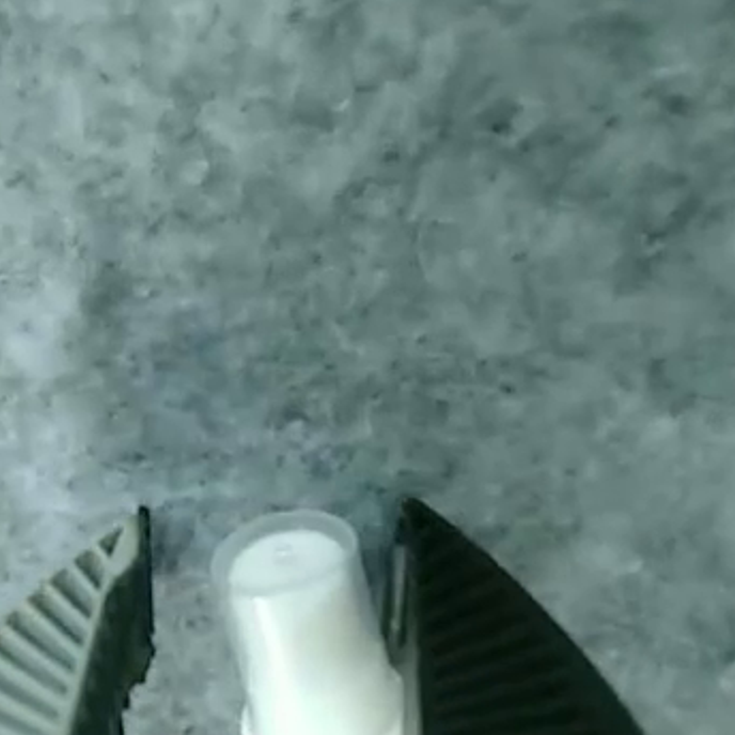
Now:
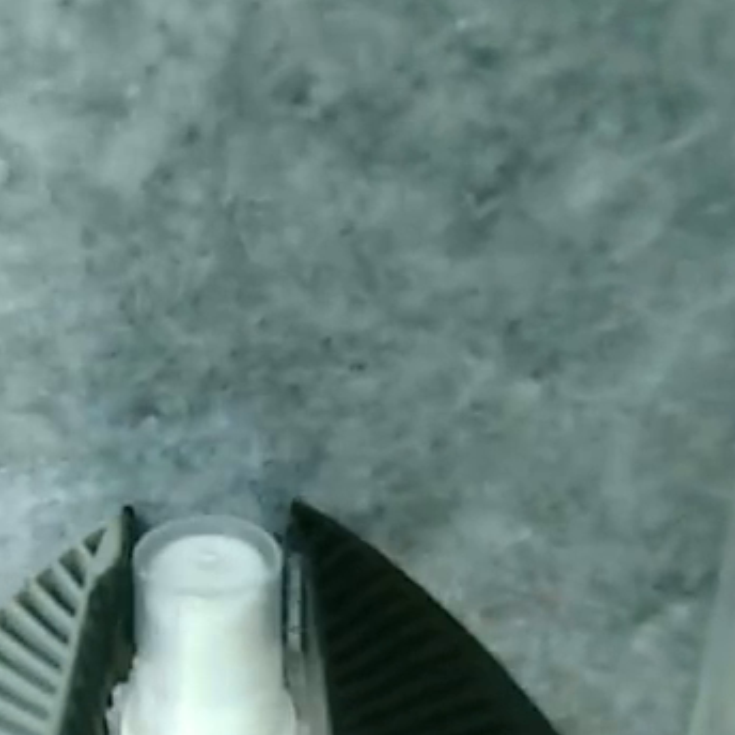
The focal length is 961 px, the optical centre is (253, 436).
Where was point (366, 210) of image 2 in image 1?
[541, 240]
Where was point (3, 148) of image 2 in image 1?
[208, 150]
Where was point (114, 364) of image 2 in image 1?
[273, 367]
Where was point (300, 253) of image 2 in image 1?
[471, 274]
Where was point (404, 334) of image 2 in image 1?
[556, 362]
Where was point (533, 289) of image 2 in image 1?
[686, 329]
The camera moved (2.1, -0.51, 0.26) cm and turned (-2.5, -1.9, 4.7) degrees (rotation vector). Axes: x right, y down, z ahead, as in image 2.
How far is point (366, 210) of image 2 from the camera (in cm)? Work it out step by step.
Match in image 1: (541, 240)
Lens distortion: small
Without the rotation = (541, 240) rotated by (2.5, 1.9, -4.7) degrees = (560, 169)
Disparity in x = 560 - 366 = 194 px
Pixels from centre = 560 - 253 = 307 px
Depth = (focal length * move right - pixels from centre * move ahead) / disparity = (961 * 2.1 - 307 * 0.26) / 194 = (2018.1 - 79.82) / 194 = 1938.28 / 194 = 10.0 cm
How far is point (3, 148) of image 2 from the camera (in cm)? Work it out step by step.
Match in image 1: (208, 150)
Lens distortion: small
Without the rotation = (208, 150) rotated by (2.5, 1.9, -4.7) degrees = (214, 108)
Disparity in x = 214 - 3 = 211 px
Pixels from centre = 214 - 253 = -39 px
Depth = (focal length * move right - pixels from centre * move ahead) / disparity = (961 * 2.1 - (-39) * 0.26) / 211 = (2018.1 - (-10.14)) / 211 = 2028.24 / 211 = 9.6 cm
